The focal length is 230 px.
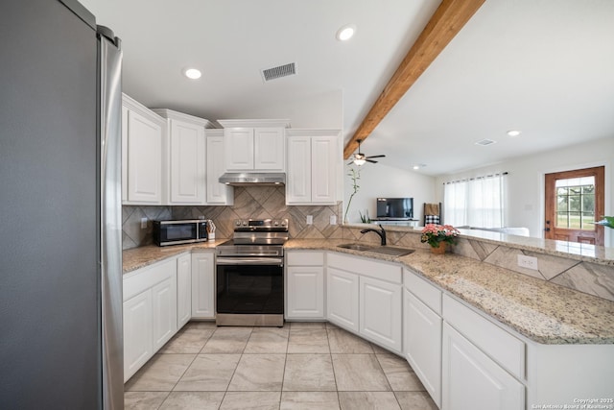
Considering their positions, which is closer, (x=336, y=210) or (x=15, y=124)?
(x=15, y=124)

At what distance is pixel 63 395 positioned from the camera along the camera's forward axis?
0.56m

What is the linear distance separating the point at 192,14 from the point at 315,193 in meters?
1.97

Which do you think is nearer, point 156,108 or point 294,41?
point 294,41

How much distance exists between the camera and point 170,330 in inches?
84.0

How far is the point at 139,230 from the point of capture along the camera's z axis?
2.56 metres

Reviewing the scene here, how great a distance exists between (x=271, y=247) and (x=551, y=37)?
3.30 metres

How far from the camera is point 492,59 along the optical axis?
2428 millimetres

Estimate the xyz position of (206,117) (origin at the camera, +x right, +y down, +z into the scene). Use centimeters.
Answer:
(-137, -119, 314)

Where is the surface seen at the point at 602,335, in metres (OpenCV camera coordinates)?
(1.00, 0.44, 0.78)

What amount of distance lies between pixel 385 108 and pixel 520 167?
4202mm

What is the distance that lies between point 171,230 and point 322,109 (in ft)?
7.96

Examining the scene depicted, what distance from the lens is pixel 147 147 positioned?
229 centimetres

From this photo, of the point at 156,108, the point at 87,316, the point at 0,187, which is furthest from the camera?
the point at 156,108

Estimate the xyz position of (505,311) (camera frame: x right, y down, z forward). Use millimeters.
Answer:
(818, 440, 950)

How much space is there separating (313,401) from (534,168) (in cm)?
638

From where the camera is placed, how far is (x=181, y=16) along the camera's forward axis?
166 centimetres

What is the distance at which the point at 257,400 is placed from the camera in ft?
5.10

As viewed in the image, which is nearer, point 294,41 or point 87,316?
point 87,316

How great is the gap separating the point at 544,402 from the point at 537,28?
281cm

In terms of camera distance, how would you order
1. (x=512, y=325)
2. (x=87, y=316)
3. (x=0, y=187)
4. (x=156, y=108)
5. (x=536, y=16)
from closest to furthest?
(x=0, y=187) < (x=87, y=316) < (x=512, y=325) < (x=536, y=16) < (x=156, y=108)

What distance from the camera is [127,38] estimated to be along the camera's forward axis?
178 cm

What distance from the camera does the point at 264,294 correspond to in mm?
2428
